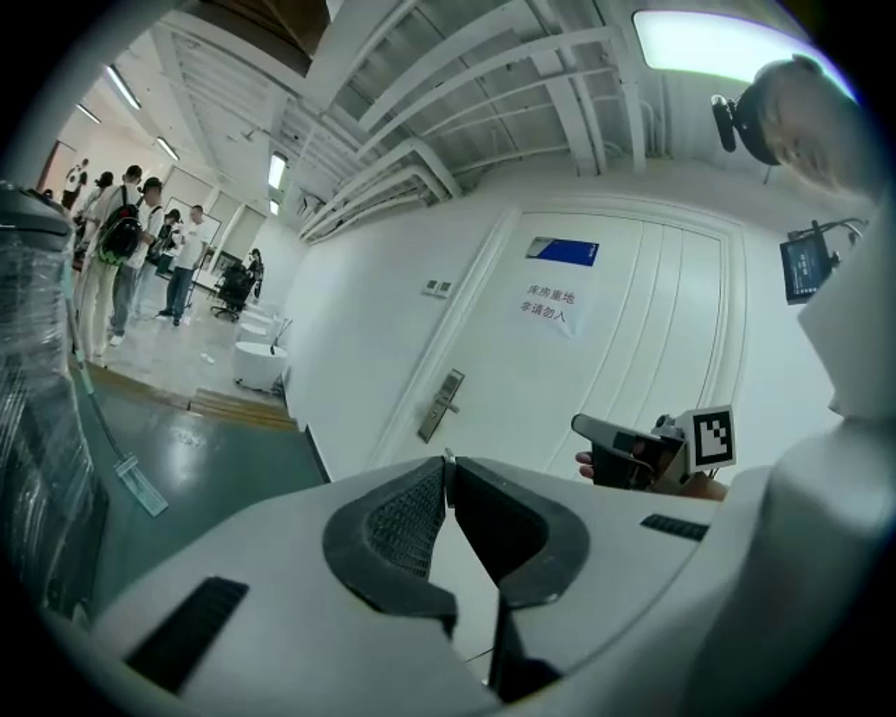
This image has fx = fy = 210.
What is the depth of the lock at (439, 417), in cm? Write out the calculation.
True size ≈ 33.4 cm
Endpoints: (427, 443), (461, 374)
Size in pixels = √((461 − 427)² + (443 − 374)²) = 77 px
Distance = focal length × true size ÷ size in pixels = 210 × 33.4 ÷ 77 = 91.1 cm
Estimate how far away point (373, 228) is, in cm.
218.2
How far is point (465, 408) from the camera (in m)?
0.812
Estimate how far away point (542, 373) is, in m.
0.678
